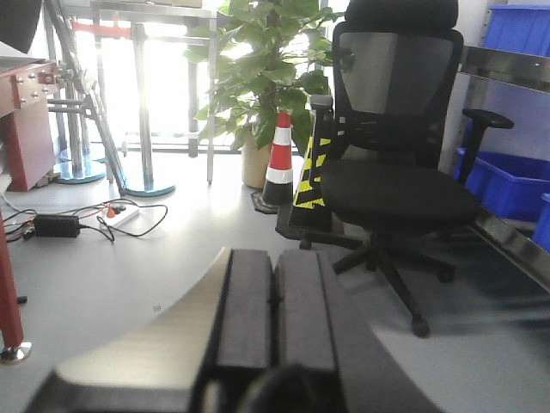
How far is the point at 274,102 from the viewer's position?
2152mm

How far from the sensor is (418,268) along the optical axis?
5.868ft

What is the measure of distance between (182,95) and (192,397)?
2928 millimetres

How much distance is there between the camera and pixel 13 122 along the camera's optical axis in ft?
3.793

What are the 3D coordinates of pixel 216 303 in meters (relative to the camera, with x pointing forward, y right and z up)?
(0.089, -0.010, -0.024)

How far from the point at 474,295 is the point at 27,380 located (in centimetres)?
151.5

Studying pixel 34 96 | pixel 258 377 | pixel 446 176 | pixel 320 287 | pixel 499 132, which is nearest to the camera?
pixel 258 377

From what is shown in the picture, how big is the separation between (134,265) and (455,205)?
119.2 centimetres

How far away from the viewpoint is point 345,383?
6.7cm

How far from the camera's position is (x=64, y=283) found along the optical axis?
1561 millimetres

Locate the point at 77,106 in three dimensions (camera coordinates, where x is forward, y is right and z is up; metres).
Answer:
(1.869, -0.822, 0.351)

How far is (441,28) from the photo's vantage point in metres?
1.604

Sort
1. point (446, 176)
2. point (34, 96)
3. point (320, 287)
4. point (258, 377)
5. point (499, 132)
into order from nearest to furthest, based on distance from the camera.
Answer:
point (258, 377), point (320, 287), point (34, 96), point (446, 176), point (499, 132)

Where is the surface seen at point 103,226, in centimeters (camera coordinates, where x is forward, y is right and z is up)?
(196.7, -74.9, -18.4)

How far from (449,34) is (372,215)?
826 millimetres

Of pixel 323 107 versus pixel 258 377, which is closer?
pixel 258 377

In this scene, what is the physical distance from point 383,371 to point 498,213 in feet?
5.390

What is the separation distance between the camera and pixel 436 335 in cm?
140.9

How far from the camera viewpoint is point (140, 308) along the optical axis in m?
1.454

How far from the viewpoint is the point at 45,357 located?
1.233 meters

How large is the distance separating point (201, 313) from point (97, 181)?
2.547 metres

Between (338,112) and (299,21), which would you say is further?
(299,21)

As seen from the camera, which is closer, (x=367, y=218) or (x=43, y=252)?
(x=367, y=218)
